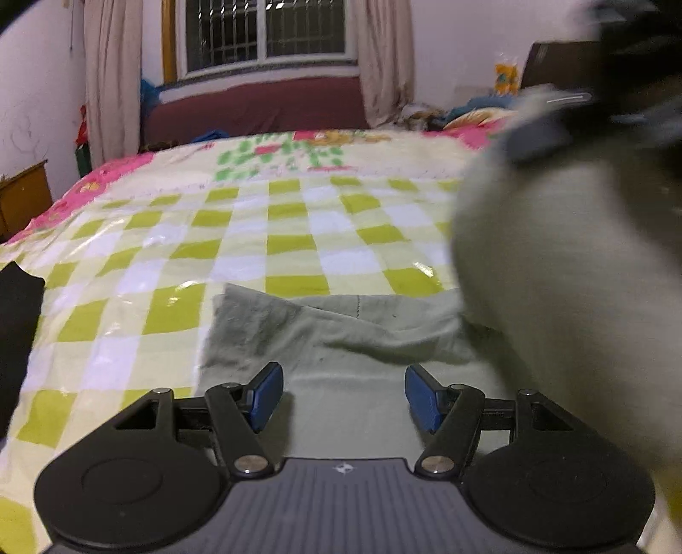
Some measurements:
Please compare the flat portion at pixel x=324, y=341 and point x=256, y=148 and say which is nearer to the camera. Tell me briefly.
the flat portion at pixel x=324, y=341
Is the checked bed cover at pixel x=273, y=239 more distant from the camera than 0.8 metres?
No
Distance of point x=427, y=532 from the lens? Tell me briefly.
That's 0.041 metres.
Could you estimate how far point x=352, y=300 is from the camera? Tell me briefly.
Estimated at 0.229 metres.
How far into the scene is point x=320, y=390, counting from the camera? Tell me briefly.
Around 0.176 metres.
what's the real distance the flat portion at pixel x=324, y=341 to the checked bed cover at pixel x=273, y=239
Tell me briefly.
~0.214 metres
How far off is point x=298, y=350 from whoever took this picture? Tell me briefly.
It's 0.191 metres away.
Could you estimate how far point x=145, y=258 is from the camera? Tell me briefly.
Estimated at 0.322 metres.
